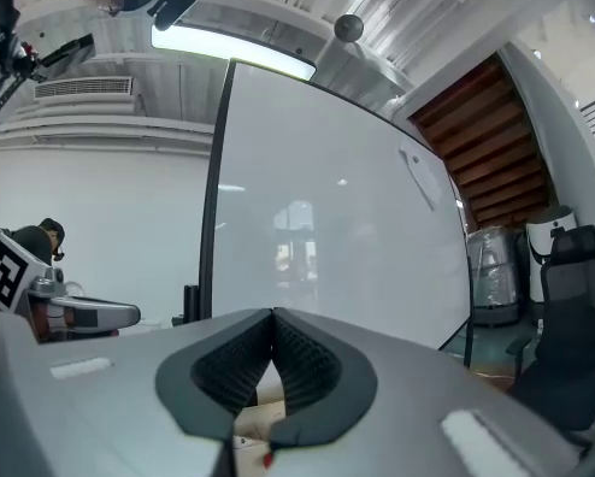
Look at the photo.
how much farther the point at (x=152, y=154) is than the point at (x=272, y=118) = 1.31 metres
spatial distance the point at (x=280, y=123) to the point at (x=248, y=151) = 0.12 metres
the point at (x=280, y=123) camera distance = 0.36 metres
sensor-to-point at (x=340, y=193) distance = 0.41 metres
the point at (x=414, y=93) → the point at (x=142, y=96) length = 2.79 metres
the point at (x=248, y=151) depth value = 0.31 metres
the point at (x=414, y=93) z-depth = 1.26 metres
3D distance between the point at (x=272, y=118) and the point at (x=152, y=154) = 2.30 metres
